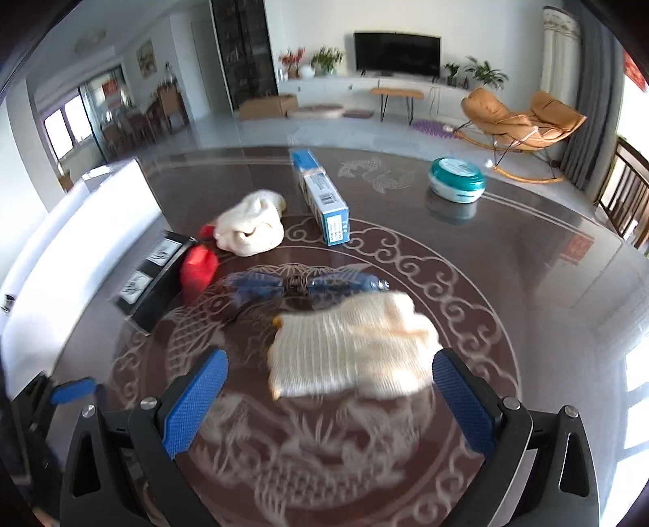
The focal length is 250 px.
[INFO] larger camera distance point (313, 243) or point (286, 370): Point (313, 243).
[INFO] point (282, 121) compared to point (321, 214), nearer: Point (321, 214).
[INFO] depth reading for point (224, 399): 14.8 centimeters.
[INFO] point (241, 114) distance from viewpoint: 239.8 centimeters.
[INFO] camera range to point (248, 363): 16.4 centimeters.
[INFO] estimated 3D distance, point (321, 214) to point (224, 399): 16.0 centimeters.
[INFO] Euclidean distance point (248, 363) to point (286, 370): 4.6 centimeters.
